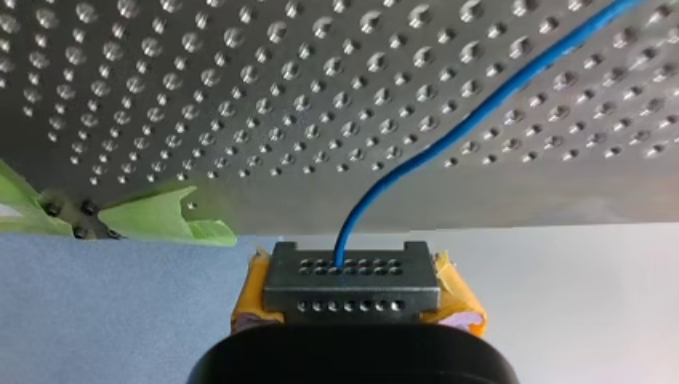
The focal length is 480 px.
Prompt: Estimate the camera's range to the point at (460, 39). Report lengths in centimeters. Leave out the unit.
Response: 20.2

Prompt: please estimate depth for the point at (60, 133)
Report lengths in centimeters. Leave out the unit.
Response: 27.4

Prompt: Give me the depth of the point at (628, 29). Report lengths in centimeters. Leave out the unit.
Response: 19.2

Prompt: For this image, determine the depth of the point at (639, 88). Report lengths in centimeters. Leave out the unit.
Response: 21.5

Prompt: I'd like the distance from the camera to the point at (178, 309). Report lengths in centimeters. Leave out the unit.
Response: 48.4

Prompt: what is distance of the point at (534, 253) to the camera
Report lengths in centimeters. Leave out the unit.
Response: 54.9

